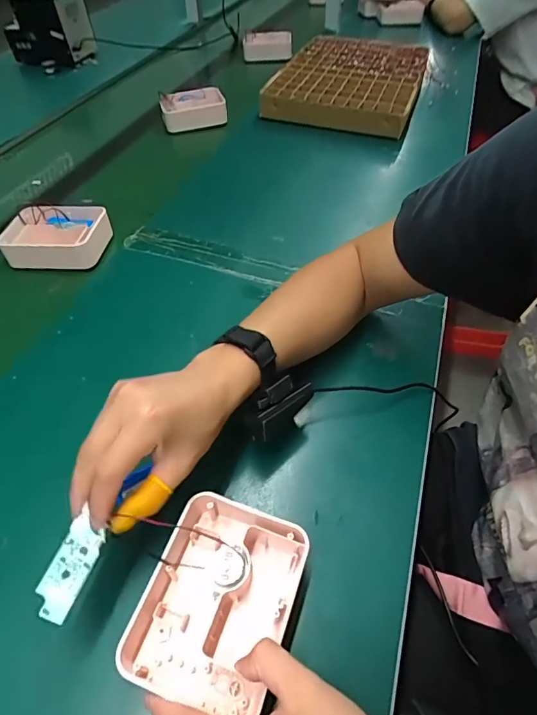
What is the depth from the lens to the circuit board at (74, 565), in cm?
28.4
